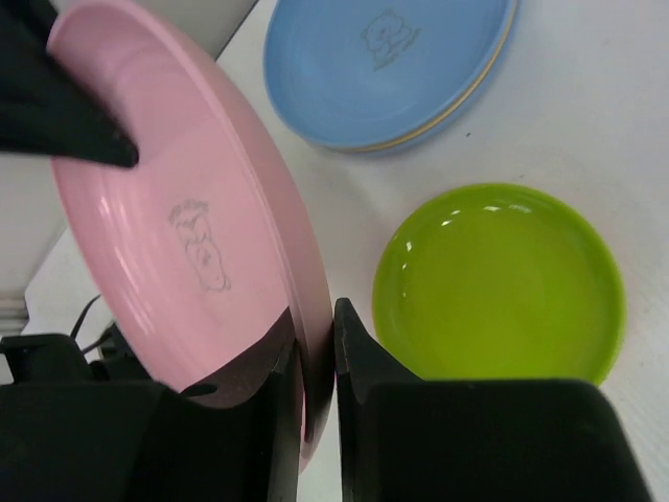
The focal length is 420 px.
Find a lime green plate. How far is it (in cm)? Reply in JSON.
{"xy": [498, 284], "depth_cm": 26.3}
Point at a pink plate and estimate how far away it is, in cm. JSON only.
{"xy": [195, 240], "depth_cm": 19.8}
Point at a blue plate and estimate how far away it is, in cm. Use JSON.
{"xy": [368, 75], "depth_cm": 32.4}
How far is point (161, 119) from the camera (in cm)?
17.7
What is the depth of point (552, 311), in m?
0.244
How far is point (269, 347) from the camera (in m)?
0.097
